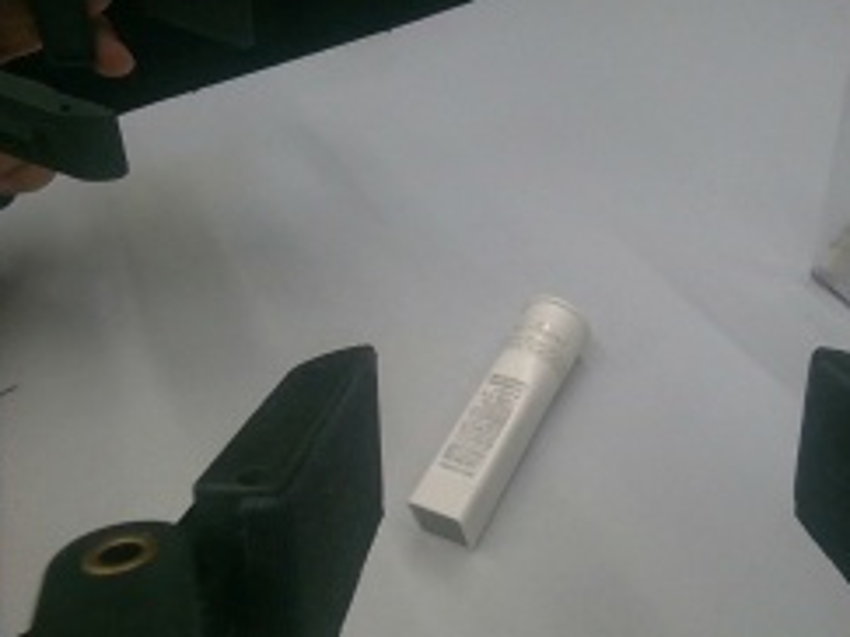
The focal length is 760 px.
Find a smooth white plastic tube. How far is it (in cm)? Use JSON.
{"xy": [452, 502], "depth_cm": 22.4}
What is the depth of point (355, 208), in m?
0.364
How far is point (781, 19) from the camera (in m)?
0.451
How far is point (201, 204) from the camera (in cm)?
37.9
